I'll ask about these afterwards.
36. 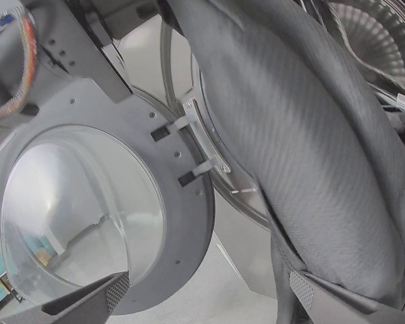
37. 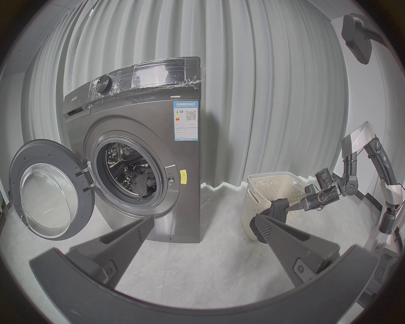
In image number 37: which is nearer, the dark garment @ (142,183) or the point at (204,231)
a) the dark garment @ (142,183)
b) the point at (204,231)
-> a) the dark garment @ (142,183)
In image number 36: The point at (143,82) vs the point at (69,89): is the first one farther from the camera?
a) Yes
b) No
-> a) Yes
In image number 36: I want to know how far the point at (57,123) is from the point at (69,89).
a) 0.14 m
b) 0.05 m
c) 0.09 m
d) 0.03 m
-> b) 0.05 m
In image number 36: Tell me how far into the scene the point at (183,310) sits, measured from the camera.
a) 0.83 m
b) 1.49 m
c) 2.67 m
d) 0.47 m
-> d) 0.47 m
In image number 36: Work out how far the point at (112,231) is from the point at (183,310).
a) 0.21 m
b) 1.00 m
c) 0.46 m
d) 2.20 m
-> c) 0.46 m
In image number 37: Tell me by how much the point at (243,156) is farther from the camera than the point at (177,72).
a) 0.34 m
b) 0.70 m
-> b) 0.70 m
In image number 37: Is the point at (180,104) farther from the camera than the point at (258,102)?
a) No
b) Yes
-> a) No
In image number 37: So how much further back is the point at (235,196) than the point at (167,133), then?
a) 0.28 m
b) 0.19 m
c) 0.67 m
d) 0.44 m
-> c) 0.67 m
